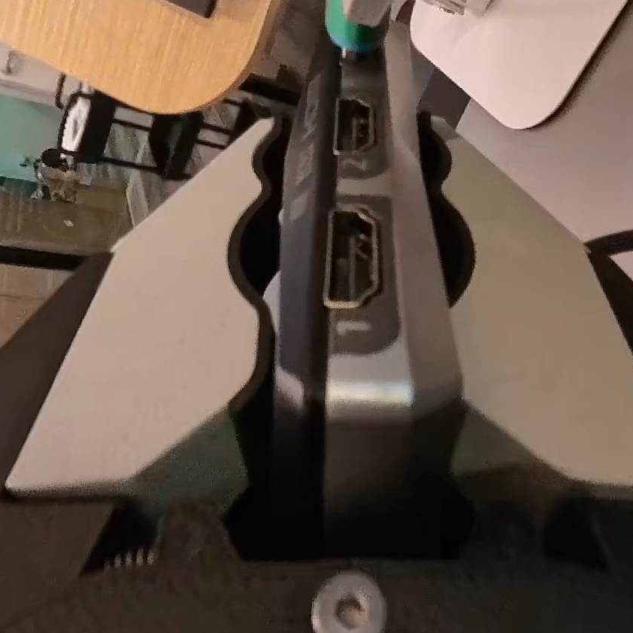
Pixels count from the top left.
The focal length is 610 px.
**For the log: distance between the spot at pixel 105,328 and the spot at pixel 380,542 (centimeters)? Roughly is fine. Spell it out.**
Four centimetres

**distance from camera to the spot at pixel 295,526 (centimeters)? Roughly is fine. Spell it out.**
Seven centimetres

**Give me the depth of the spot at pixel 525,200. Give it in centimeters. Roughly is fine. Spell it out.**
Ten centimetres

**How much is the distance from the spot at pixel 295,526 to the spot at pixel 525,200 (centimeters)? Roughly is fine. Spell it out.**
Six centimetres

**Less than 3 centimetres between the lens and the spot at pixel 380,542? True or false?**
False

